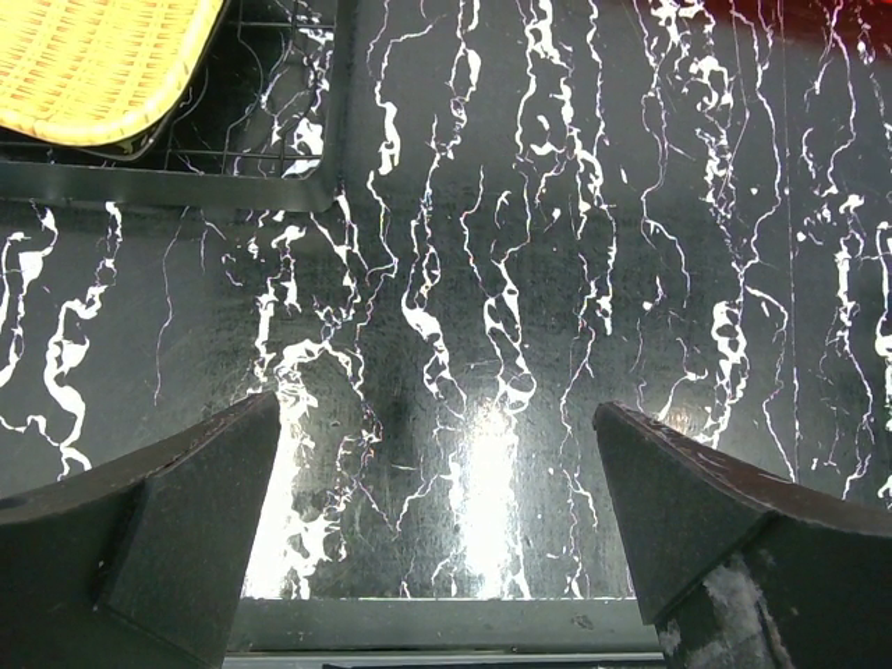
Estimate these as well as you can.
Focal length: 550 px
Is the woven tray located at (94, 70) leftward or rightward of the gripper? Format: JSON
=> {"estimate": "left"}
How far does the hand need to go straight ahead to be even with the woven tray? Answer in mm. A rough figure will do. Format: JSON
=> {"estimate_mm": 238}
